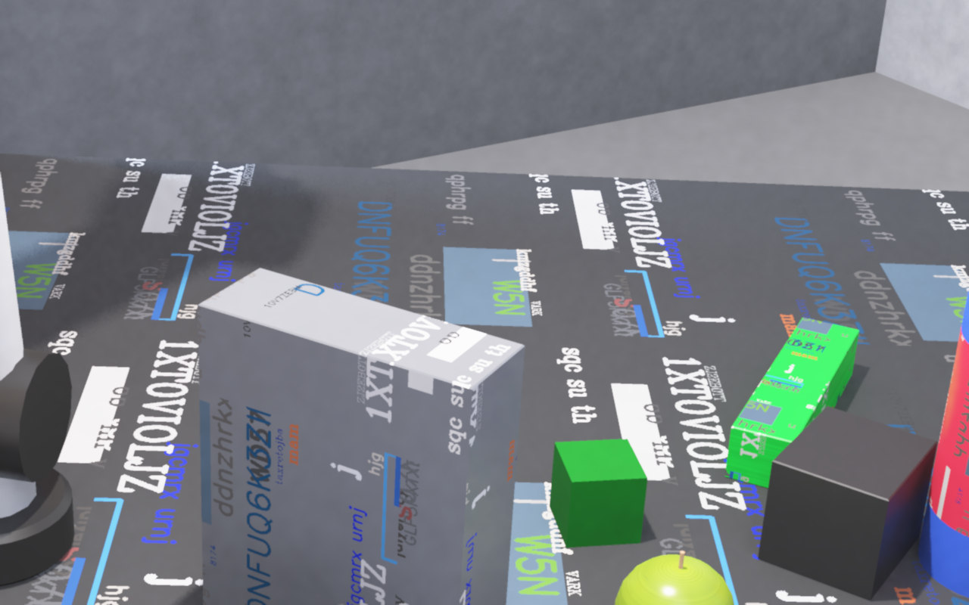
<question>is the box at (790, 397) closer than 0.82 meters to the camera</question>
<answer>no</answer>
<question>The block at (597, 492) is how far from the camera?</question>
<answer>It's roughly 1.05 meters from the lens.</answer>
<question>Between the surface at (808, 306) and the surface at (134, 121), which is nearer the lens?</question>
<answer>The surface at (808, 306), by the look of it.</answer>
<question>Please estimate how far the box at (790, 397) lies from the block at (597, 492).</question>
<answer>roughly 0.19 meters</answer>
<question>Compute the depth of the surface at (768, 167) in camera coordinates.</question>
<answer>It's about 3.83 meters away.</answer>
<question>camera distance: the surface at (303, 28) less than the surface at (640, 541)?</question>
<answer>no</answer>
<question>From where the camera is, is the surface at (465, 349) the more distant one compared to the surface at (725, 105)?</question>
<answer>no</answer>
